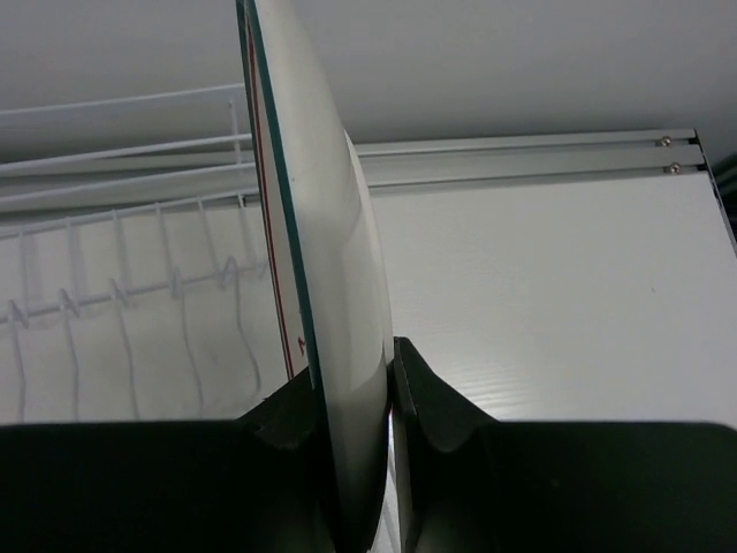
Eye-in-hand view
* **greater camera distance (the spot at pixel (198, 218), the spot at pixel (650, 160)):** the spot at pixel (650, 160)
* **the spot at pixel (198, 218) ↔ the spot at pixel (517, 323) distance:** 26 cm
* **the spot at pixel (160, 68) observed depth:** 29 cm
* **the spot at pixel (181, 227) z-depth:** 34 cm
* **camera depth of the spot at pixel (437, 419):** 8 cm
